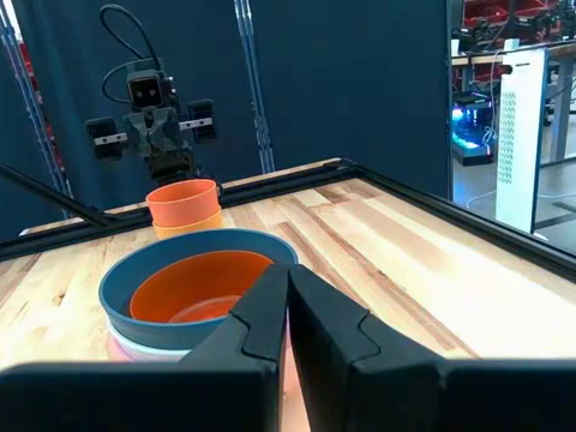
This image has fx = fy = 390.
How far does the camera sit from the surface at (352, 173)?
Around 82.3 cm.
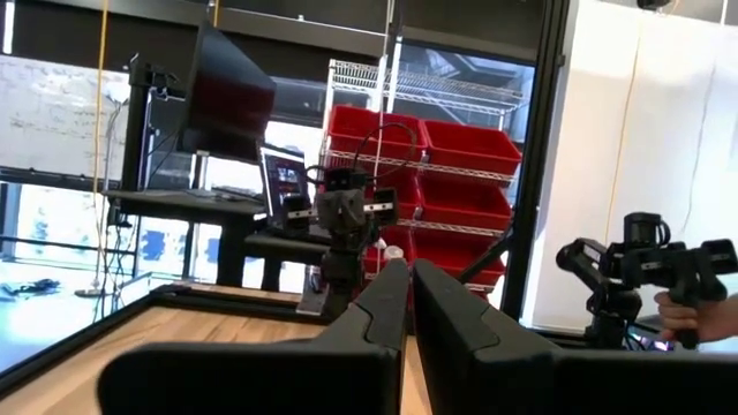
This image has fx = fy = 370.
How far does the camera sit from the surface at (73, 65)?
Around 310.7 cm.
